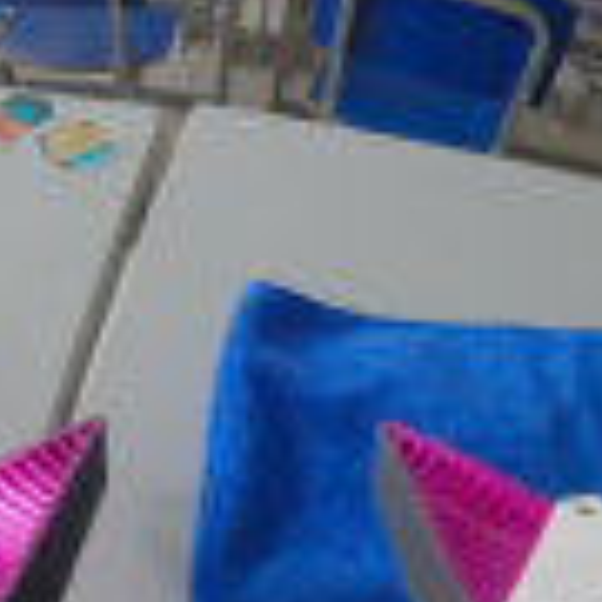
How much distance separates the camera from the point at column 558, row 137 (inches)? 79.7 in
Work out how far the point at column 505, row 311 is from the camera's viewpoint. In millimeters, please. 293 mm
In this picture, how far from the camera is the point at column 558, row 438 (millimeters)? 227 mm
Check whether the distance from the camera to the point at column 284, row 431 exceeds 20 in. no
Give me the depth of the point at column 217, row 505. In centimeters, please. 18.5 cm
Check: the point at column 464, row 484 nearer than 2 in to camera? no
